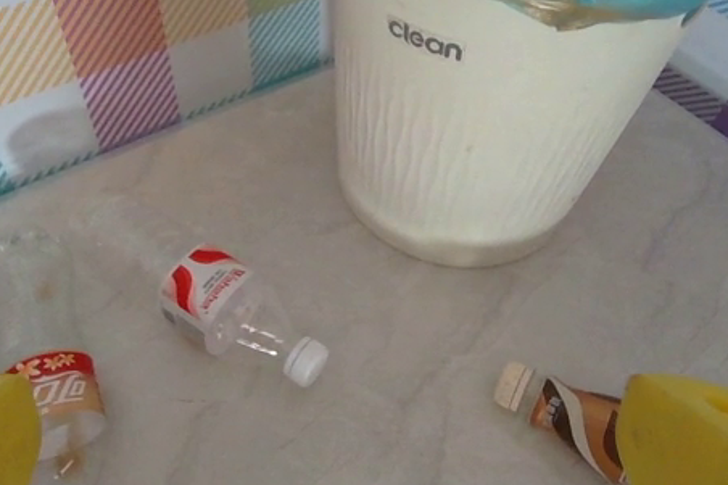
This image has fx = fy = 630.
Which arrow key, right or left, moves a cursor on this image from the brown-labelled bottle at pixel (579, 414) toward the red-capped bottle at pixel (53, 385)? left
From the camera's view, which of left or right makes the statement 'the brown-labelled bottle at pixel (579, 414) lies to the ___ of the red-capped bottle at pixel (53, 385)' true? right
Stitching this image onto the right end of a panorama, would the bin at pixel (527, 120) sit nearer the stitch line than the far edge? no
